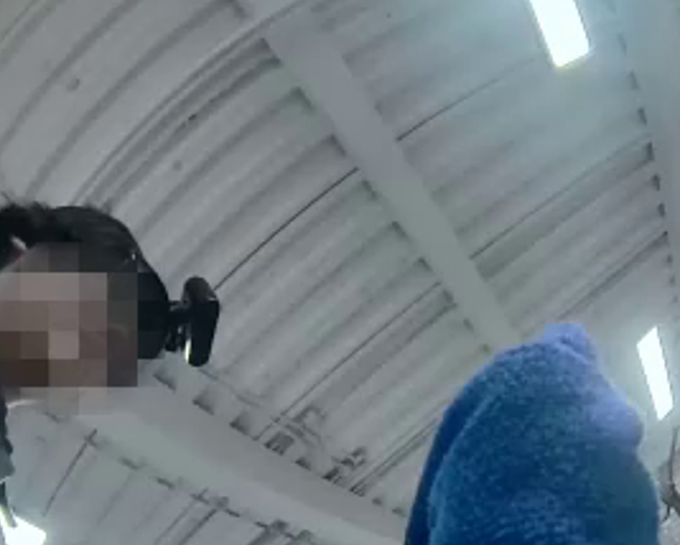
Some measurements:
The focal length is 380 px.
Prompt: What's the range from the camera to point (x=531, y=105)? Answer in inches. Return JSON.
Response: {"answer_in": 70}

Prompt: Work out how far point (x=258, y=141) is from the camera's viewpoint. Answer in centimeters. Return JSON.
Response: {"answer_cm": 173}

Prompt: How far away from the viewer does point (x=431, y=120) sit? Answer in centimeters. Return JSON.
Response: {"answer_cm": 178}

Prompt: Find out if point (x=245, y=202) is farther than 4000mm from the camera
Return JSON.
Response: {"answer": false}

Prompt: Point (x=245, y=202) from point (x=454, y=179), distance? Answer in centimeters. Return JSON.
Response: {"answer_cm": 95}

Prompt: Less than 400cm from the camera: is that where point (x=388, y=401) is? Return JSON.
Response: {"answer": true}

